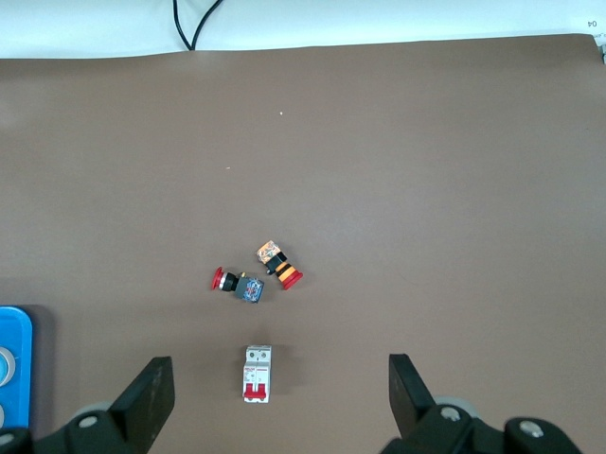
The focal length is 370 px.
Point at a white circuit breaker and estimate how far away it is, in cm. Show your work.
Location: (258, 368)
Edges: (255, 402), (258, 346)
Apparent size = sqrt((258 - 255)**2 + (402 - 346)**2) = 56 px
Physical size ~ 7.8 cm
Depth = focal length * physical size / apparent size = 370 * 7.8 / 56 = 51.5 cm
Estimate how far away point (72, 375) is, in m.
0.575
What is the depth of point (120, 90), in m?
0.611
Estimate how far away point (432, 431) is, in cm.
9.7
